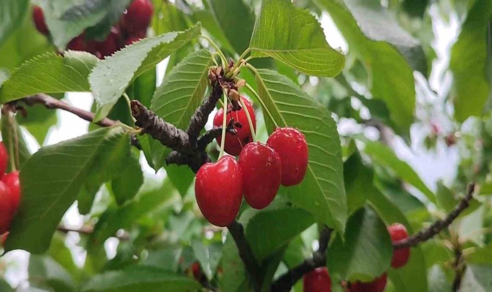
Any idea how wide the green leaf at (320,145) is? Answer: 1.2in
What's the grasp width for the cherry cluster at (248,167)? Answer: 1.7in
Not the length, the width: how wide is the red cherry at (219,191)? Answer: 0.6in
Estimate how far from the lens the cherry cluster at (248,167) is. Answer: 10.4in
